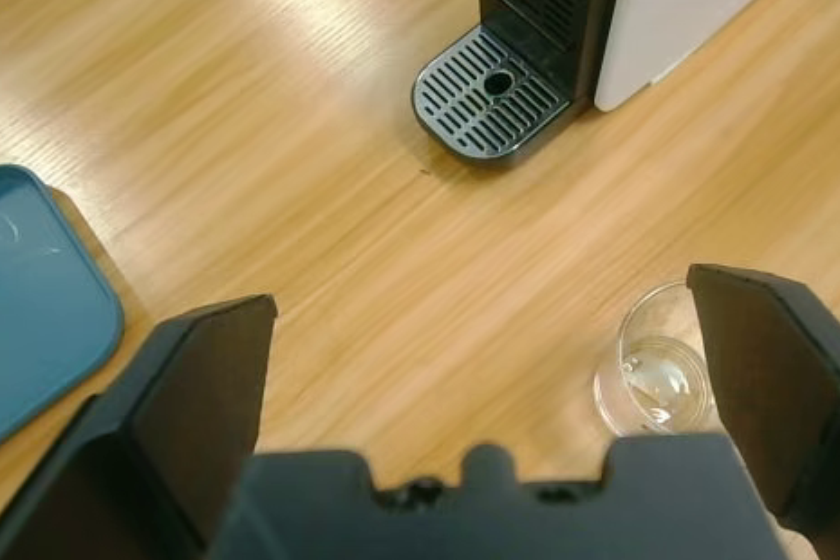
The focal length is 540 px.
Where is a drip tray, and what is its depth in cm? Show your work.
Pixel: (481, 100)
Edge pixels: (441, 141), (523, 60)
Apparent size = √((523 − 441)² + (141 − 60)²) = 115 px
Actual size ≈ 7.5 cm
Distance from the camera = focal length × actual size ÷ apparent size = 540 × 7.5 ÷ 115 = 35.2 cm
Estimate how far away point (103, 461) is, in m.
0.072
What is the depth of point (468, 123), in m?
0.327
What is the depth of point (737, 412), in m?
0.102
